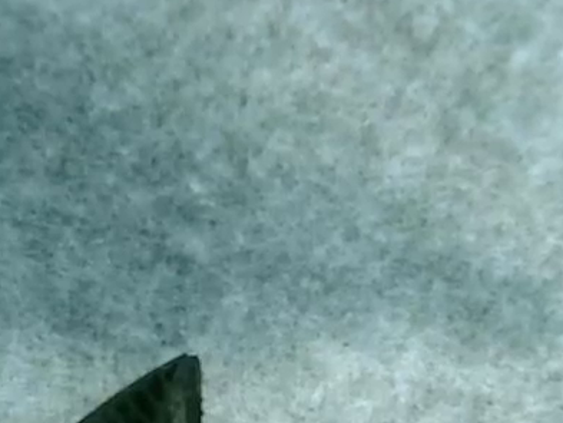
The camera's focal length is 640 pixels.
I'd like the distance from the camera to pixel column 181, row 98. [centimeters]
It's 11.4 centimeters away.
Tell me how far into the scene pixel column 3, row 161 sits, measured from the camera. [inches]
Around 4.5 inches.
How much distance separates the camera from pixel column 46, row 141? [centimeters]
Pixel column 46, row 141 sits about 11.4 centimeters away.
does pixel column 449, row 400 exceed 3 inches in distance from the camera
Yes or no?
Yes.
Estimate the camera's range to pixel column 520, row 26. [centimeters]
I'd say 11.7 centimeters.
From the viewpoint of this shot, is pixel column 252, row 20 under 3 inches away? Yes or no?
No.
